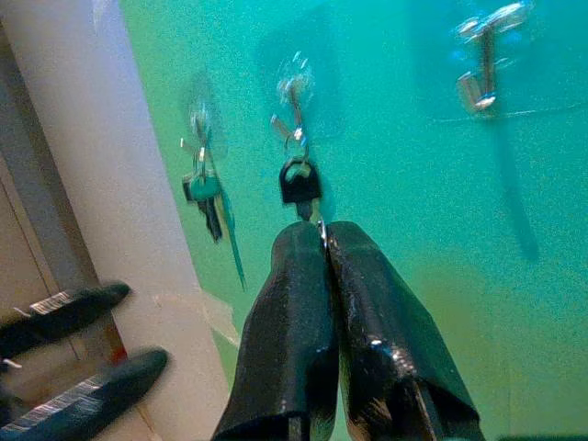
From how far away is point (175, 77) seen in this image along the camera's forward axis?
27.9 cm

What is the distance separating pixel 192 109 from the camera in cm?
27.5

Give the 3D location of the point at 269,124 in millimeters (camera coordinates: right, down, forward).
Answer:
(-14, -52, 215)

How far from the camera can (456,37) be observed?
12.8 centimetres

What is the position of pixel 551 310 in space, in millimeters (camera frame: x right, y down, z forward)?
(94, 35, 135)

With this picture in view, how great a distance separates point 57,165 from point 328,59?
72.6cm

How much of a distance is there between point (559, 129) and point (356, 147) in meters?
0.080

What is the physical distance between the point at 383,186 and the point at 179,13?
0.189 meters

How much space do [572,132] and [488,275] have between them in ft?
0.196

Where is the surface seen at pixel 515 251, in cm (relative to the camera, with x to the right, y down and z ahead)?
(8.2, 1.3, 13.7)

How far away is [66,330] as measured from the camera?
21.8 centimetres

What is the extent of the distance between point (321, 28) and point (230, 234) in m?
0.170

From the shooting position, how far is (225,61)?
22.8cm

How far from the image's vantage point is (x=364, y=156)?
0.173 meters

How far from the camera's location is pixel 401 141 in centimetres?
15.6

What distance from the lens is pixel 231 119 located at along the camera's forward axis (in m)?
0.243

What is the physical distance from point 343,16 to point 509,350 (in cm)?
15.5

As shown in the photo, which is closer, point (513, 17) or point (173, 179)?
point (513, 17)

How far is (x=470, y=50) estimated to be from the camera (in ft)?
0.413

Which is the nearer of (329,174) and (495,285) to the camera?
(495,285)

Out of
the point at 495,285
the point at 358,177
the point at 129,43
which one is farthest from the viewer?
the point at 129,43

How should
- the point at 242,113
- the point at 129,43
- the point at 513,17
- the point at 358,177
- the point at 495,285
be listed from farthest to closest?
the point at 129,43 → the point at 242,113 → the point at 358,177 → the point at 495,285 → the point at 513,17

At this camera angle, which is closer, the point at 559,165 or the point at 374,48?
the point at 559,165
